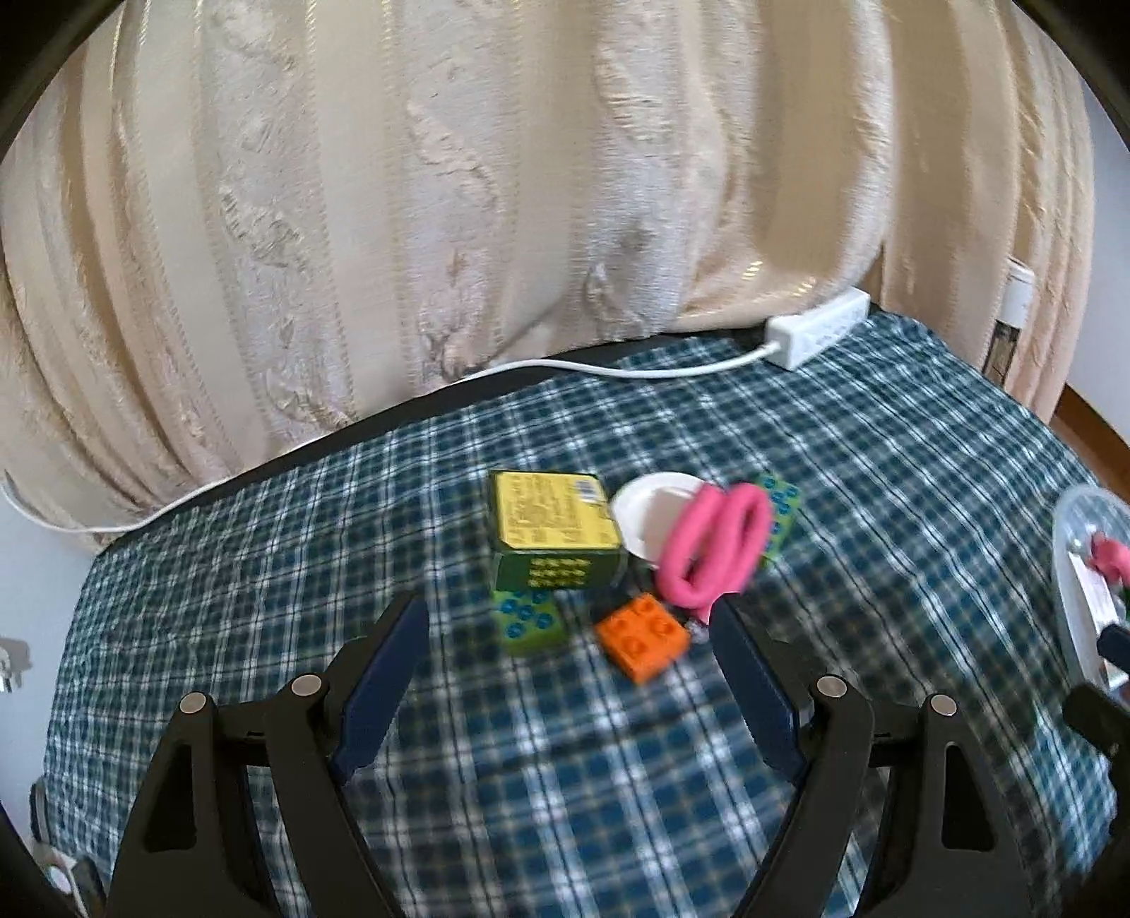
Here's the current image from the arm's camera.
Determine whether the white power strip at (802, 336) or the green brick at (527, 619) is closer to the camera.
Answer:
green brick
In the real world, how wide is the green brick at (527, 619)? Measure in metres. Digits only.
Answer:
0.032
